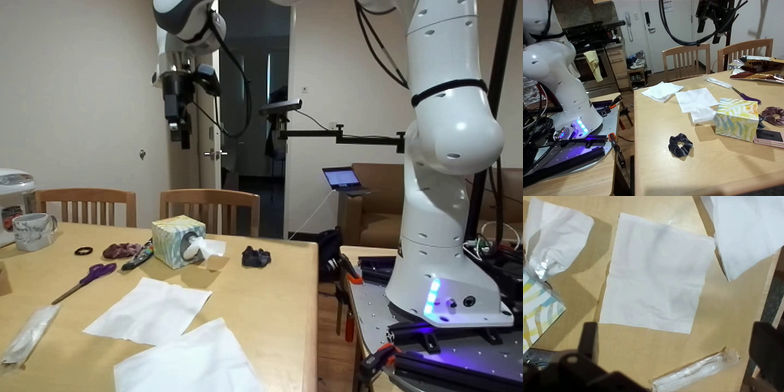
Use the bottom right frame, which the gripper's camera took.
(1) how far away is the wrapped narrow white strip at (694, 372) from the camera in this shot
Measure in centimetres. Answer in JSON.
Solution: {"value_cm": 62.8}
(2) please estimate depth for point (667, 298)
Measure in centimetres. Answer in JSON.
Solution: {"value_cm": 56.9}
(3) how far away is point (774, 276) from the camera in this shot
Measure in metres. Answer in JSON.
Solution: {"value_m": 1.155}
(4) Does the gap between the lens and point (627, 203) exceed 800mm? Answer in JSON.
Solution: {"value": false}
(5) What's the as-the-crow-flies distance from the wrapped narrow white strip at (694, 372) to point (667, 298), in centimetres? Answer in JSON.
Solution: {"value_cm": 18.5}
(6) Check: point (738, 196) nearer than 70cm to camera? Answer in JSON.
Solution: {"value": true}
